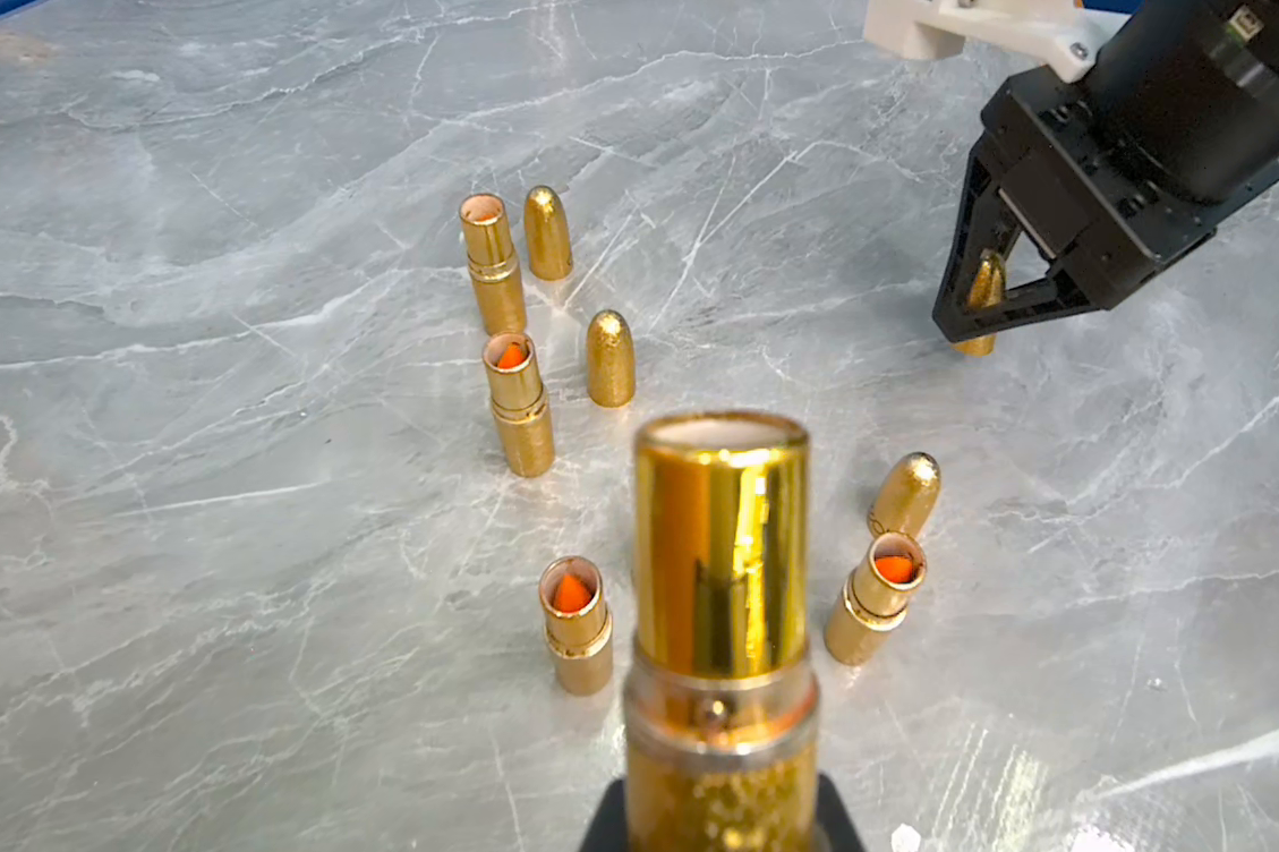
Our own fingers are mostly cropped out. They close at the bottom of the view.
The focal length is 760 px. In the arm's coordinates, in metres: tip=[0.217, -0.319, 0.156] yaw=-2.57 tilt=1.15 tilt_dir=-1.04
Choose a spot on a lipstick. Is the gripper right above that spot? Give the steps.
Lipstick: at (718, 610)
Going straight down, the gripper lands at: (724, 812)
Gap right in the image ≈ -0.004 m
Gap up in the image ≈ 0.006 m
Image right, in the arm's axes = (cos(yaw), sin(yaw)) = (cos(-2.57), sin(-2.57)) = (-0.841, -0.541)
Image up, in the arm's axes = (-sin(yaw), cos(yaw)) = (0.541, -0.841)
Move = gap right × image right + gap up × image up = -0.004 × (-0.841, -0.541) + 0.006 × (0.541, -0.841) = (0.007, -0.003) m
New position = tip + move = (0.217, -0.319) + (0.007, -0.003) = (0.224, -0.322) m
Length of the move = √(0.007² + (-0.003)²) = 0.008 m
Lined up (within 0.02 m)? 0.008 < 0.02, so yes
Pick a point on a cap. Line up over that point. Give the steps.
Cap: at (987, 283)
Going straight down, the gripper lands at: (724, 812)
Gap right in the image ≈ 0.108 m
Gap up in the image ≈ 0.190 m
Image right, in the arm's axes = (cos(yaw), sin(yaw)) = (cos(-2.57), sin(-2.57)) = (-0.841, -0.541)
Image up, in the arm's axes = (-sin(yaw), cos(yaw)) = (0.541, -0.841)
Move = gap right × image right + gap up × image up = 0.108 × (-0.841, -0.541) + 0.190 × (0.541, -0.841) = (0.012, -0.218) m
New position = tip + move = (0.217, -0.319) + (0.012, -0.218) = (0.229, -0.537) m
Length of the move = √(0.012² + (-0.218)²) = 0.218 m
Already lined up (within 0.02 m)? 0.218 ≥ 0.02, so no
